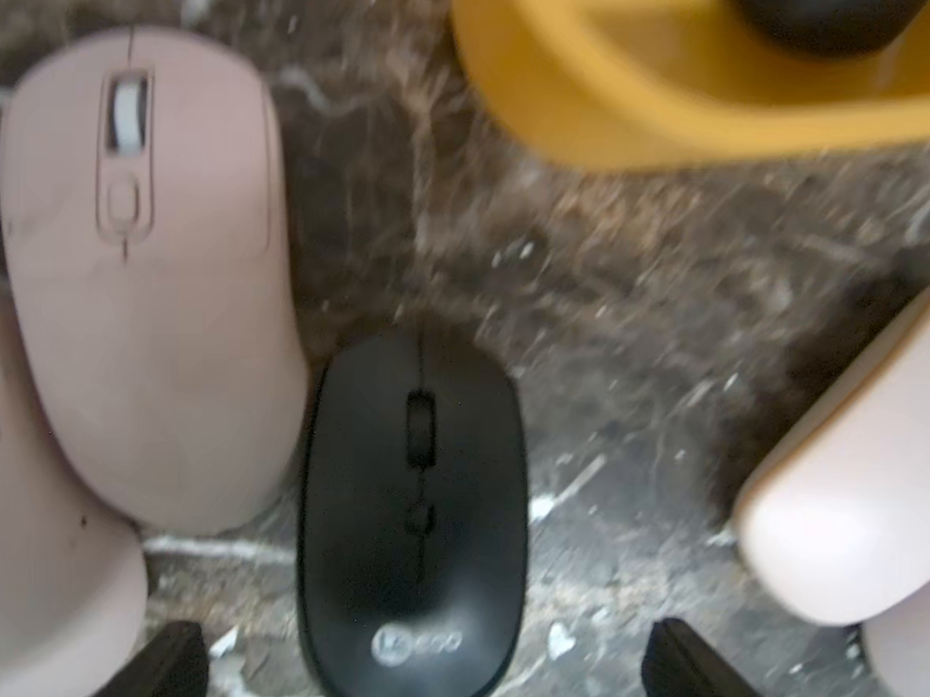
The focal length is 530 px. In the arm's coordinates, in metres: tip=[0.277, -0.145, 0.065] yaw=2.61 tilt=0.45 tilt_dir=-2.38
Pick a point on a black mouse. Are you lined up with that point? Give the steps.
Black mouse: at (415, 468)
Going straight down, the gripper lands at: (406, 581)
Gap right in the picture ≈ 0.003 m
Gap up in the picture ≈ 0.024 m
Picture right, in the arm's axes = (cos(yaw), sin(yaw)) = (cos(2.61), sin(2.61)) = (-0.862, 0.507)
Picture up, in the arm's axes = (-sin(yaw), cos(yaw)) = (-0.507, -0.862)
Move = gap right × picture right + gap up × picture up = 0.003 × (-0.862, 0.507) + 0.024 × (-0.507, -0.862) = (-0.015, -0.019) m
Target = tip + move = (0.277, -0.145) + (-0.015, -0.019) = (0.262, -0.164) m
Distance to move = √((-0.015)² + (-0.019)²) = 0.024 m
Lined up (within 0.02 m)? 0.024 ≥ 0.02, so no
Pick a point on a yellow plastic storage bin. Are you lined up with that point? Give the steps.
Yellow plastic storage bin: at (614, 60)
Going straight down, the gripper lands at: (406, 581)
Gap right in the picture ≈ 0.029 m
Gap up in the picture ≈ 0.093 m
Picture right, in the arm's axes = (cos(yaw), sin(yaw)) = (cos(2.61), sin(2.61)) = (-0.862, 0.507)
Picture up, in the arm's axes = (-sin(yaw), cos(yaw)) = (-0.507, -0.862)
Move = gap right × picture right + gap up × picture up = 0.029 × (-0.862, 0.507) + 0.093 × (-0.507, -0.862) = (-0.072, -0.065) m
Target = tip + move = (0.277, -0.145) + (-0.072, -0.065) = (0.205, -0.210) m
Distance to move = √((-0.072)² + (-0.065)²) = 0.097 m
Lined up (within 0.02 m)? 0.097 ≥ 0.02, so no
